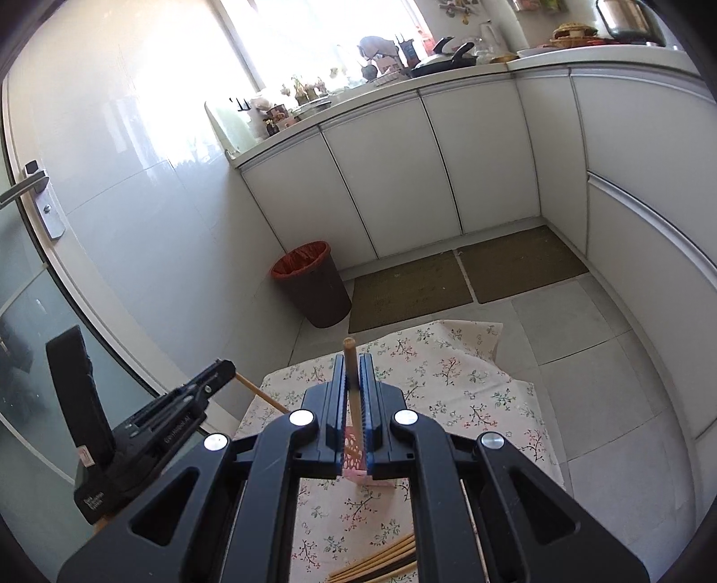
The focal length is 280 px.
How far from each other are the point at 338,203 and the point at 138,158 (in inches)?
31.11

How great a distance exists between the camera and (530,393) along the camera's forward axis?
389mm

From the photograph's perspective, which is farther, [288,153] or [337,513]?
[288,153]

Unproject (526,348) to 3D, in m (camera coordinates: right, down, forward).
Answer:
(0.510, 0.153, 0.692)

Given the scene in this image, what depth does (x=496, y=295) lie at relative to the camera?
2.952ft

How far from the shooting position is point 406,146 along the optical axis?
92.2 centimetres

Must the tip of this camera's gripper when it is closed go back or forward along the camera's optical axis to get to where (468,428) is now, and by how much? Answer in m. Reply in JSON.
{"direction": "forward", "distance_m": 0.246}

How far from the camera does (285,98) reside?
127.6 cm

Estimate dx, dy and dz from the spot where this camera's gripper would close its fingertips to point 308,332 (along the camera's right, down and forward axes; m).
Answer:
(-0.198, 0.119, 1.060)

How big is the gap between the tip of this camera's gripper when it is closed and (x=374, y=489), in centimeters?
34.9

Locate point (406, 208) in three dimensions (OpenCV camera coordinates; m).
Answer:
(0.216, -0.360, 1.085)

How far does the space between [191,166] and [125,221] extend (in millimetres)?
367

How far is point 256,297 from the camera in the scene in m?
0.999

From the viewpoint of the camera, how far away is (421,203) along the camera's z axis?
106.5 cm

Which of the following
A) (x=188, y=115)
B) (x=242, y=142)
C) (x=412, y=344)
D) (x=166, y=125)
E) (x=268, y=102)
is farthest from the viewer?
(x=268, y=102)

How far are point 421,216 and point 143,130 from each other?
3.617ft

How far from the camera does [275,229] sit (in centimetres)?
120.0

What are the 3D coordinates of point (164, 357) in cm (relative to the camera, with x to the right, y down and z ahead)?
(-38.7, 12.5, 45.8)

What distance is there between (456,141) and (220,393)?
1.183m

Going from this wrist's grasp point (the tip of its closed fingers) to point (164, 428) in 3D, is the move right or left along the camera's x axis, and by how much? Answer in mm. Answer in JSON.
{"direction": "left", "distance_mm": 107}

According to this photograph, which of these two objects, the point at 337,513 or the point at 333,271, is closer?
the point at 337,513

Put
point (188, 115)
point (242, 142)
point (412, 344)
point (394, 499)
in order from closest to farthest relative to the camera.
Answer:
point (394, 499) < point (412, 344) < point (188, 115) < point (242, 142)

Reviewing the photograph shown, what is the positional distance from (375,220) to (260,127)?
0.849 metres

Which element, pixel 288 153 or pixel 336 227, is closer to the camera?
pixel 288 153

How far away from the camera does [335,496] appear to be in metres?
0.364

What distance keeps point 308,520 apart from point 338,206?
42.06 inches

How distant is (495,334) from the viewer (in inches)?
22.26
